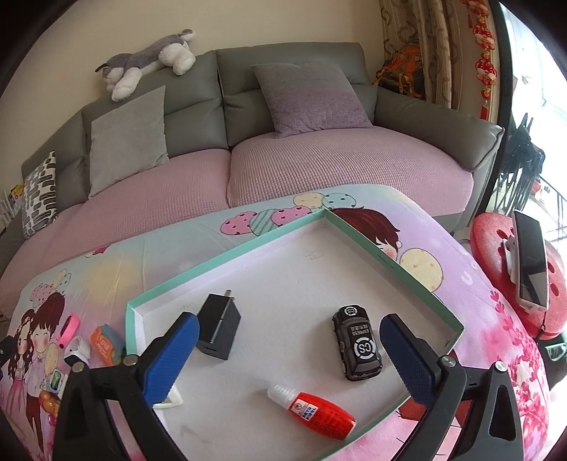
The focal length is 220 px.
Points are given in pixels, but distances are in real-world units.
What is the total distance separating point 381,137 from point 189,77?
2.814ft

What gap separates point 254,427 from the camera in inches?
5.45

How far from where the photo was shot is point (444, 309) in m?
0.166

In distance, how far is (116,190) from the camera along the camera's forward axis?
1.872ft

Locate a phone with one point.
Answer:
(530, 266)

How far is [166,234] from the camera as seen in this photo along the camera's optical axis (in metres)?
0.347

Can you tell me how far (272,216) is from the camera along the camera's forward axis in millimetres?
344

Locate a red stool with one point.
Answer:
[496,248]

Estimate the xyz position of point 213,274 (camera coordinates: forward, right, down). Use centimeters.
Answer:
(25.5, -9.0, 2.9)

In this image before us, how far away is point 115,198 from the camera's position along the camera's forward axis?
1.706ft

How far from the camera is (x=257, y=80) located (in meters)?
0.693

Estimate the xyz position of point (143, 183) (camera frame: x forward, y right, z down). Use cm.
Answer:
(55.9, -45.7, -21.4)

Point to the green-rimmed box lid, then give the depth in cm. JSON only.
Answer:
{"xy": [283, 238], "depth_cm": 28.1}

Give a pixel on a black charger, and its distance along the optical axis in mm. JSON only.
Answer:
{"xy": [217, 331], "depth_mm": 169}

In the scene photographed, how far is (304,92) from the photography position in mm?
663

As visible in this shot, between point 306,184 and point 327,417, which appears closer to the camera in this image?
point 327,417

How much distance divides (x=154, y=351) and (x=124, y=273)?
302 millimetres

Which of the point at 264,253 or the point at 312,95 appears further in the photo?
the point at 312,95

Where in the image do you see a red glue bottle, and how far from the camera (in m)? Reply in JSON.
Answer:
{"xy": [317, 411], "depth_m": 0.130}

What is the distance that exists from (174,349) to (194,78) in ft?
3.554

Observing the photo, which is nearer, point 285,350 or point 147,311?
point 285,350

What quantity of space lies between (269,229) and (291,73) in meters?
0.748

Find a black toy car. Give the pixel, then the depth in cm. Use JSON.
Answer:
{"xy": [358, 348], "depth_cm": 15.6}
